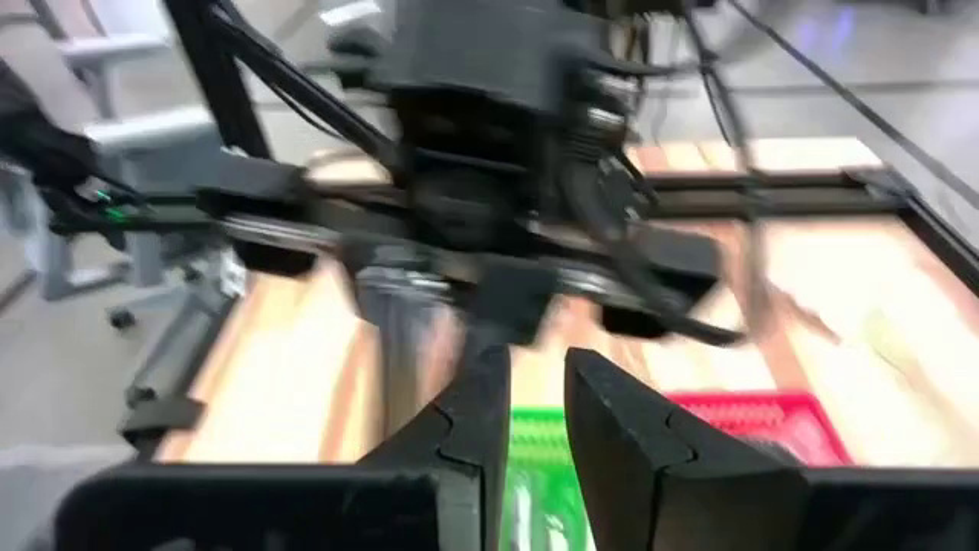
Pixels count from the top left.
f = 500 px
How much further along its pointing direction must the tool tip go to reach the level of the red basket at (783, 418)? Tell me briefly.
The red basket at (783, 418) is 19.2 centimeters ahead.

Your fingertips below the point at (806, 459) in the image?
No.

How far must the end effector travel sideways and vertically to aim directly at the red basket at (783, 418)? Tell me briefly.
Shift it 19.5 centimeters to the right and 15.6 centimeters down.

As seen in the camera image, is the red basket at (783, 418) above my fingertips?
No.

